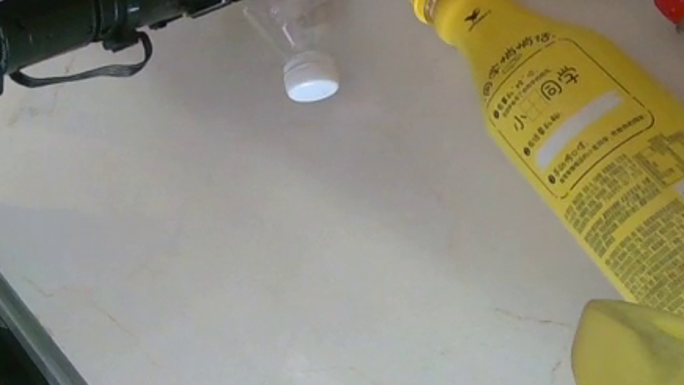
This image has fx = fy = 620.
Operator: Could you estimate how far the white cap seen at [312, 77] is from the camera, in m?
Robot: 0.356 m
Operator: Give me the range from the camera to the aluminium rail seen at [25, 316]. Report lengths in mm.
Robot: 532 mm
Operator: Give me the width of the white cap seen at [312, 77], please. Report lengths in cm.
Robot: 3.3 cm
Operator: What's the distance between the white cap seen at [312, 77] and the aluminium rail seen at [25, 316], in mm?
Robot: 354 mm
